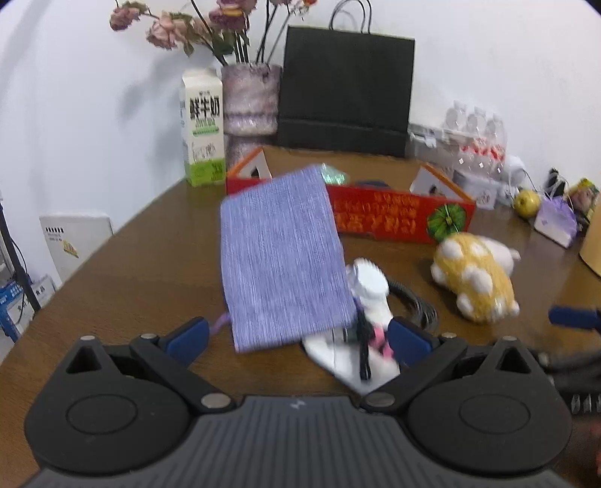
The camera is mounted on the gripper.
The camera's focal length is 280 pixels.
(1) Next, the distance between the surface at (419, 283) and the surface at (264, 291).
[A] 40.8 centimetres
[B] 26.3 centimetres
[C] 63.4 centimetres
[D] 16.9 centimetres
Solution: D
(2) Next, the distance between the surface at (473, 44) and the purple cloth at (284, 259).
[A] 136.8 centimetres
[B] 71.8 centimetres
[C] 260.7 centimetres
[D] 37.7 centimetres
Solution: B
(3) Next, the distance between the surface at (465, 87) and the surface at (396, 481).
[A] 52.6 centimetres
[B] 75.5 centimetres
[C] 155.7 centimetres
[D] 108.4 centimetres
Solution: B
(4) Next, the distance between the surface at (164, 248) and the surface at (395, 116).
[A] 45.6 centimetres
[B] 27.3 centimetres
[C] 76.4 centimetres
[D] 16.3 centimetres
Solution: A
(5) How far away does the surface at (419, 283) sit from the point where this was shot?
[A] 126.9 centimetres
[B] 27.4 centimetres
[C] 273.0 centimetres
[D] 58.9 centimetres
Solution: B
